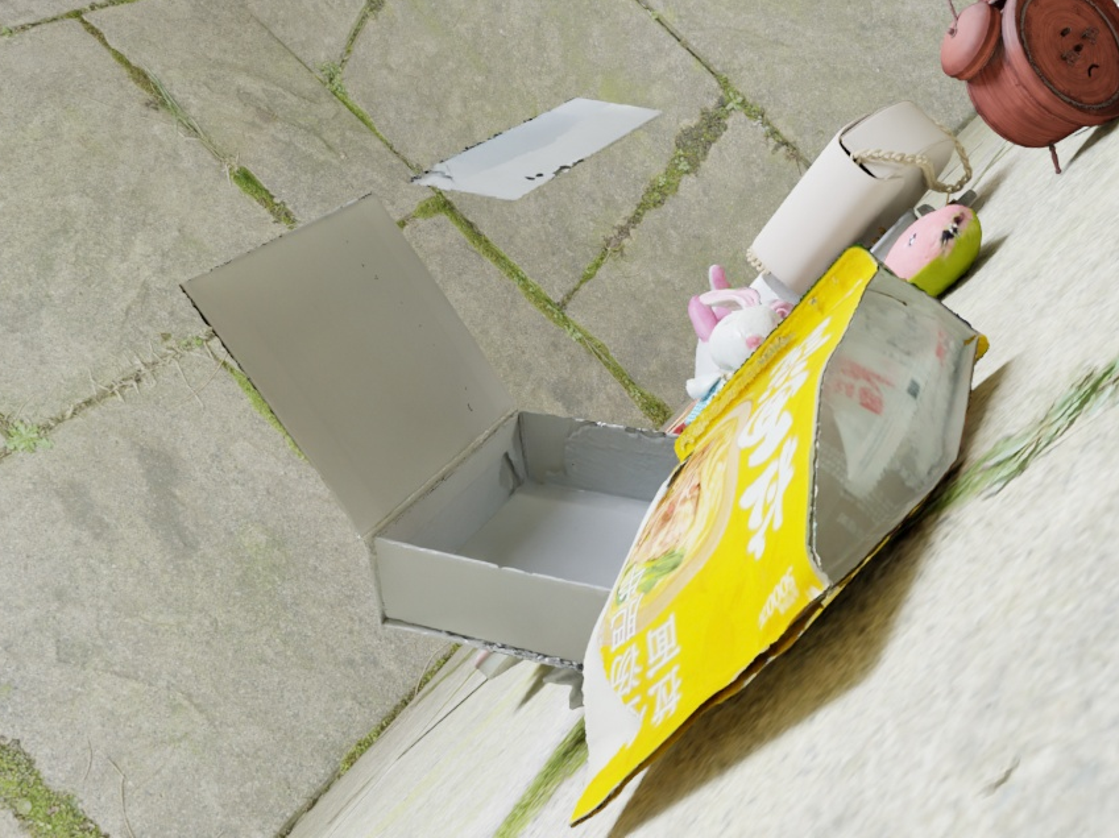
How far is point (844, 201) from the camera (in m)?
1.159
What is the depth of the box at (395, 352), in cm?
68.1
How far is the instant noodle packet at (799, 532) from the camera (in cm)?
49.2
